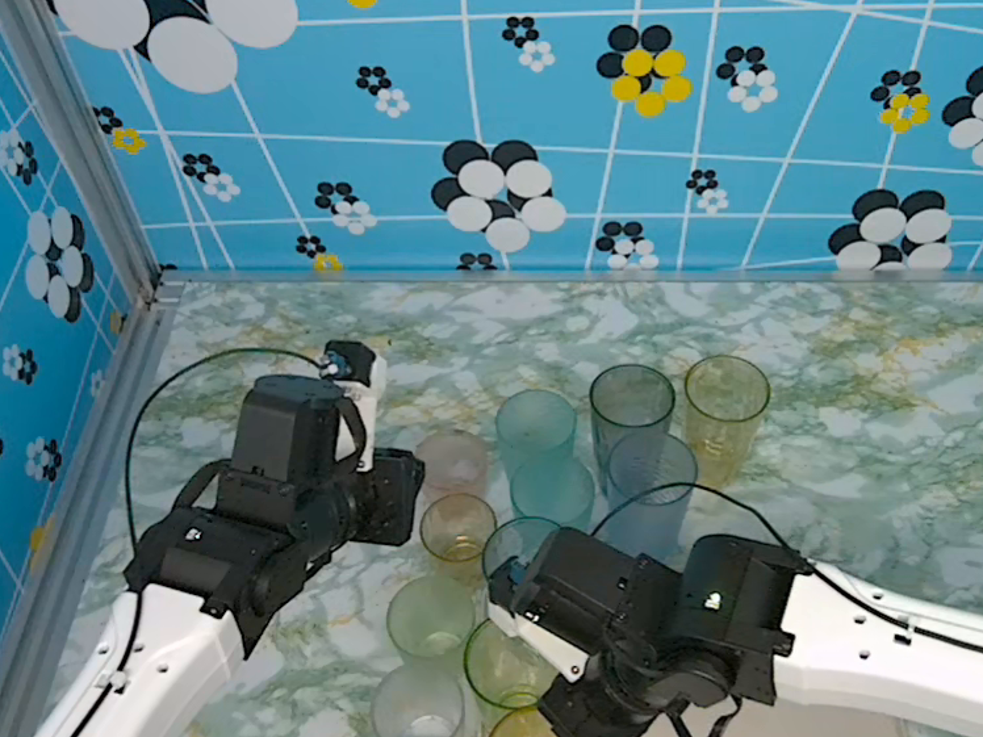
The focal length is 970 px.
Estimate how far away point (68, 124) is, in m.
1.06
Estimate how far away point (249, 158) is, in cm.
113.7
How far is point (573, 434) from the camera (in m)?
0.95
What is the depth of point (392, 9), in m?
0.99
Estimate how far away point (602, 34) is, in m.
1.02
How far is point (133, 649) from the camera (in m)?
0.50
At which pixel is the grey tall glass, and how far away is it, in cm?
(645, 397), 94.7 cm
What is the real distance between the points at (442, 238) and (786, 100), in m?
0.45
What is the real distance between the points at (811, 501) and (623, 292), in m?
0.35
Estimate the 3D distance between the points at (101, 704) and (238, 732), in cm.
44.1
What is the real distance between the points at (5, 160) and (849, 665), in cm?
92.7
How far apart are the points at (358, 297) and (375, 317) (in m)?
0.04
